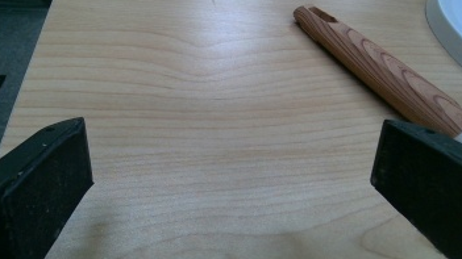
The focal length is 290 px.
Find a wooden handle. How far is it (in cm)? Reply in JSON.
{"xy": [411, 94], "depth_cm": 14.5}
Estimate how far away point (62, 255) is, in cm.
9.8
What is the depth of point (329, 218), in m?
0.117
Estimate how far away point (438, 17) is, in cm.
21.3
